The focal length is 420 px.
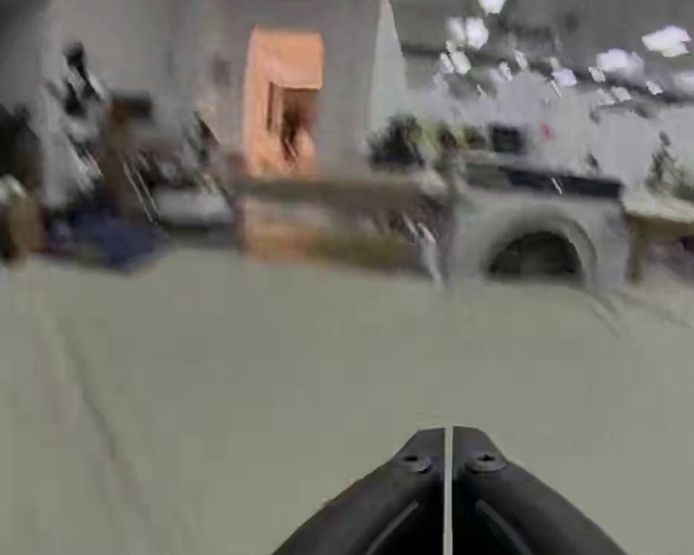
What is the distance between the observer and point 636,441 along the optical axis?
388 millimetres

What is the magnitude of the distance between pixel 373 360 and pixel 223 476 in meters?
0.29

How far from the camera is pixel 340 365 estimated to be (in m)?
0.58

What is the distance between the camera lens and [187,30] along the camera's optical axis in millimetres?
5196

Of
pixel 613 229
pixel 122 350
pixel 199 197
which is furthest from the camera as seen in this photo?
pixel 199 197

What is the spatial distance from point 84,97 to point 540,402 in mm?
3838

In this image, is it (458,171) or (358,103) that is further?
(358,103)

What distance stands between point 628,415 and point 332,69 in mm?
6316

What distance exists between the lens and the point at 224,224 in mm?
3918

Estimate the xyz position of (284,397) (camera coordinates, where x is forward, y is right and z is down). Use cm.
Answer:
(50.2, -7.8, 14.3)

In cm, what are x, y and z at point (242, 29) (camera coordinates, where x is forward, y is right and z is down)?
(576.7, -177.9, -372.2)

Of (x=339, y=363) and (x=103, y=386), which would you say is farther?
(x=339, y=363)

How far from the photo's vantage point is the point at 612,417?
0.44 meters

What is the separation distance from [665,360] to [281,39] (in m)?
6.74

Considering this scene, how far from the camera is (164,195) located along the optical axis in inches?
145.76

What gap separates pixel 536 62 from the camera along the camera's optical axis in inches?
275.91

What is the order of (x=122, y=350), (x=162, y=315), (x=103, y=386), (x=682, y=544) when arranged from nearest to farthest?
(x=682, y=544) → (x=103, y=386) → (x=122, y=350) → (x=162, y=315)

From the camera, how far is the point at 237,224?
1.78 meters

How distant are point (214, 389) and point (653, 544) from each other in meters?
0.49

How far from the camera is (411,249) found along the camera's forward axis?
1.76 meters

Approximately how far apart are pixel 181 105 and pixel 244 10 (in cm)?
181.8

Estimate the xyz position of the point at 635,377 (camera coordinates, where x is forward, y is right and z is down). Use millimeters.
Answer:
(519, 416, 159)

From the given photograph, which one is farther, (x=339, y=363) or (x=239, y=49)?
(x=239, y=49)
